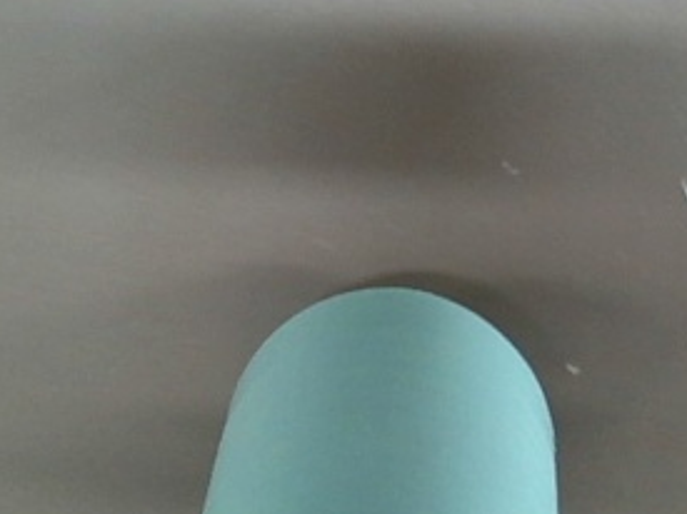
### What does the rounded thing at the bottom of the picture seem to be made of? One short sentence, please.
It looks like smooth, matte plastic, though the photo alone can't confirm that.

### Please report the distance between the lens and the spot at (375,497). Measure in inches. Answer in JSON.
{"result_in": 6}

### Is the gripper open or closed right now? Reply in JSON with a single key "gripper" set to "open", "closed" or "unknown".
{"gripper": "unknown"}

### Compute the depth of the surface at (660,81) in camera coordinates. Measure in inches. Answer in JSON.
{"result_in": 8}

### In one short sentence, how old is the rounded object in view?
I can't tell its age from a photo.

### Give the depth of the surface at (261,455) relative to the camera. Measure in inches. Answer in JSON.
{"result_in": 6}

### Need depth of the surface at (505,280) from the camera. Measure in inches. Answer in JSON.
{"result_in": 9}

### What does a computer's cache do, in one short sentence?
A cache keeps frequently used data close at hand so it can be fetched faster.

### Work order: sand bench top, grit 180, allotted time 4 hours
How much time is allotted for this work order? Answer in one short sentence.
The allotted time is 4 hours.

